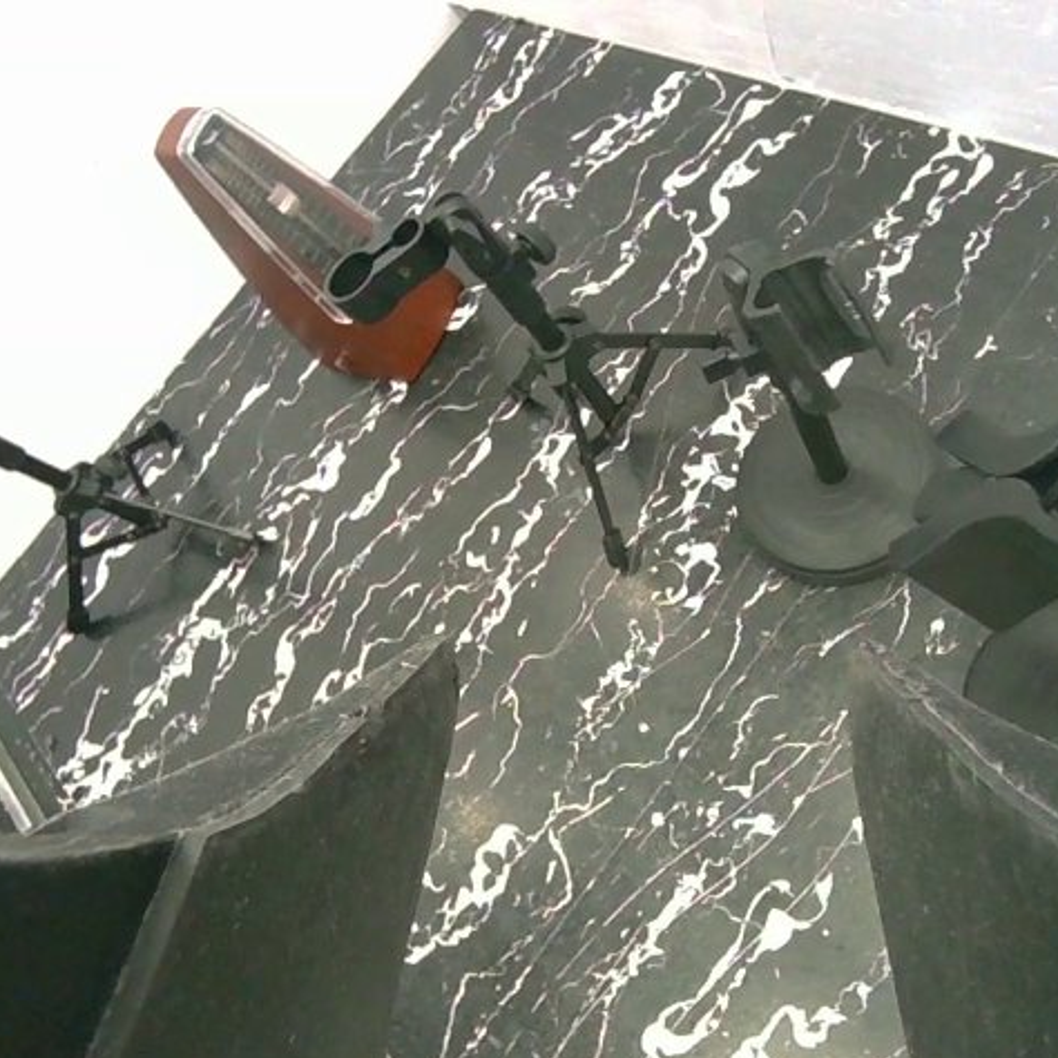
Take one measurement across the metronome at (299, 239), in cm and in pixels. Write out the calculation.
Actual span ≈ 8.7 cm
Endpoints: (260, 293), (336, 191)
Span in pixels = √((336 − 260)² + (293 − 191)²) = 127 px
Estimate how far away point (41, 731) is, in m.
0.648
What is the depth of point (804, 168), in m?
0.585
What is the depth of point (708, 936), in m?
0.422
